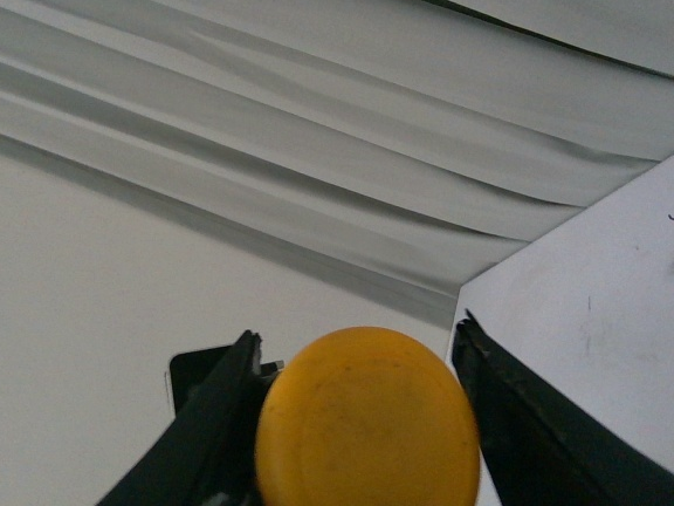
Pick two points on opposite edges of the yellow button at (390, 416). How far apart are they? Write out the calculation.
Real size ~ 3.4 cm
Edge pixels: (260, 416), (473, 416)
Size in the image = 473 - 260 = 213 px
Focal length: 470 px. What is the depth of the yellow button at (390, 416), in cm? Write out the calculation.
Distance from the camera = focal length * real size / size in the image = 470 * 3.4 / 213 = 7.5 cm
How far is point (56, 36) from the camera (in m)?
0.57
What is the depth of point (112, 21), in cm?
50.6
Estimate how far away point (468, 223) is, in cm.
69.5
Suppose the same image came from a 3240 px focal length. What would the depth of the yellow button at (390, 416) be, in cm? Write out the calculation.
Distance from the camera = focal length * real size / size in the image = 3240 * 3.4 / 213 = 51.7 cm
